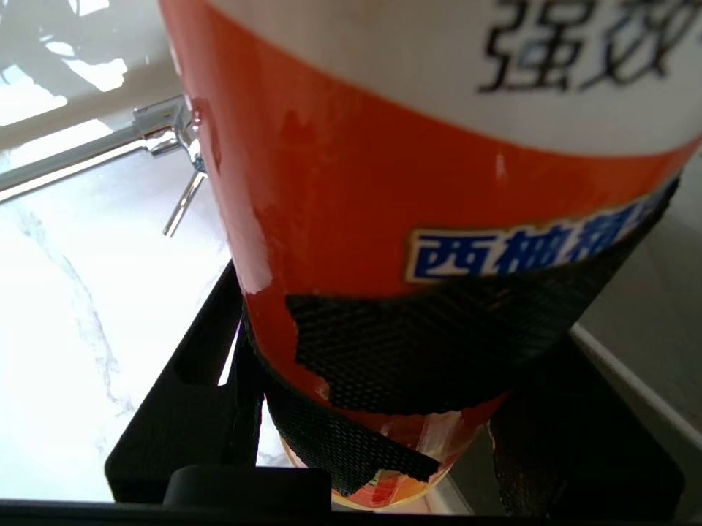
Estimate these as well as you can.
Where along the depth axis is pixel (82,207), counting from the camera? 49.6 centimeters
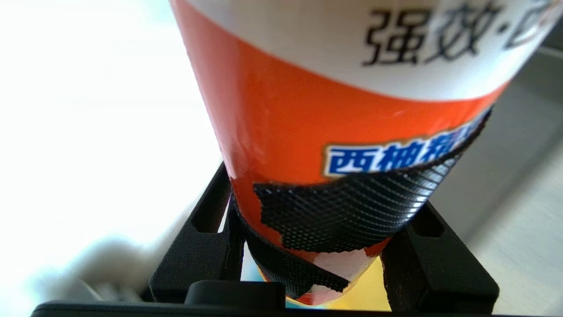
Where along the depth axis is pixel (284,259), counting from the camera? 8.6 centimeters
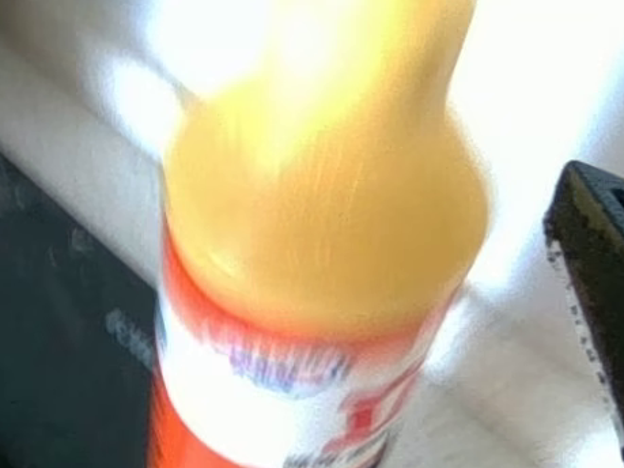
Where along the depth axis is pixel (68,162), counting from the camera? 38.8 centimeters
